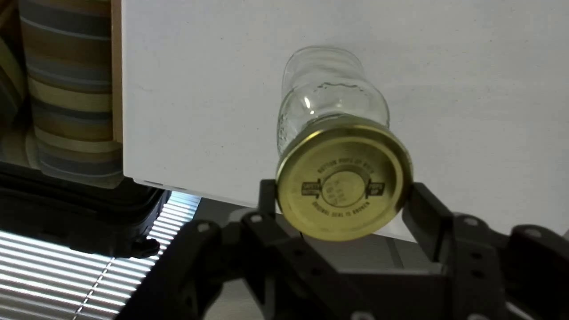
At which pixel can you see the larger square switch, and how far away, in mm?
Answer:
Larger square switch not visible
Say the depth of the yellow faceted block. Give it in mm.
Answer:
Not in view
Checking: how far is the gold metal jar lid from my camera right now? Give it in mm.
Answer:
Roughly 160mm
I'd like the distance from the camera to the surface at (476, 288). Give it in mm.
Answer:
Roughly 80mm
